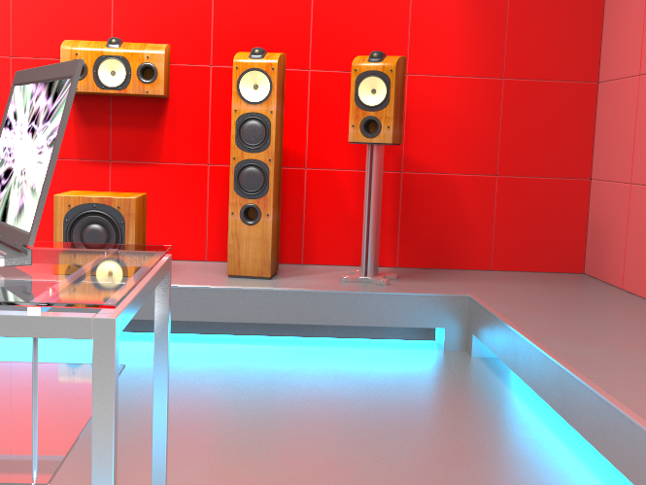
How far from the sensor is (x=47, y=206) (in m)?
4.38

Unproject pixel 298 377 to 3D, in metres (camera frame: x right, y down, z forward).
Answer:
(-0.09, 0.51, 3.25)

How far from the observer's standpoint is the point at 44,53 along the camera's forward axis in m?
4.30

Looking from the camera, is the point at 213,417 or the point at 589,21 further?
the point at 589,21

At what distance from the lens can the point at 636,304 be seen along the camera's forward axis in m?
3.70

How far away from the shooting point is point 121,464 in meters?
2.31

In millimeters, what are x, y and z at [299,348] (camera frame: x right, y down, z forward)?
(-101, 457, 3713)

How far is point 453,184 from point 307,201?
0.76m

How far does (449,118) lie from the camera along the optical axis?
4.46m

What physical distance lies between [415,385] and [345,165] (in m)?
1.57

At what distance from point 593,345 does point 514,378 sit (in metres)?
0.56

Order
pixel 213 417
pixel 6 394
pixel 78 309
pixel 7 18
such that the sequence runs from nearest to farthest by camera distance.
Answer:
pixel 6 394 → pixel 213 417 → pixel 78 309 → pixel 7 18

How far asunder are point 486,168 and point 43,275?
3624 millimetres

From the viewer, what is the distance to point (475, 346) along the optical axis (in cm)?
369

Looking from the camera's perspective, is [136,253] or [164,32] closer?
[136,253]

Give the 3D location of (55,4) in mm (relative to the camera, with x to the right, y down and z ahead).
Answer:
(-1331, -1186, 4272)

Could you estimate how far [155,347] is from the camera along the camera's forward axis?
1479 mm

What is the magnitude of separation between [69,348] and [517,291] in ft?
6.50

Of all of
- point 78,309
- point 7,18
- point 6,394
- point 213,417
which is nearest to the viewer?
point 6,394

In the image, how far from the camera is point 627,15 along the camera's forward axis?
13.6 feet

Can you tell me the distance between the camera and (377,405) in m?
2.94

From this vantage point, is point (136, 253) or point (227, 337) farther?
point (227, 337)

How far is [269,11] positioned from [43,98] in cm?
323
